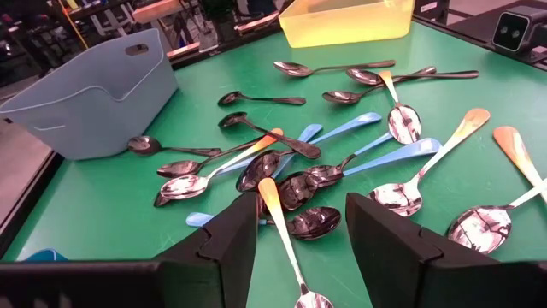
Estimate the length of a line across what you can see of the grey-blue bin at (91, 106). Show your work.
Real size ≈ 25.0 cm
Opposite edges: (42, 140), (168, 59)
Size in pixels = √((168 − 42)² + (140 − 59)²) = 150 px
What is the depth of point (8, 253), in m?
0.348
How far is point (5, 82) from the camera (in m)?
4.116
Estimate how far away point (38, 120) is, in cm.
39.5
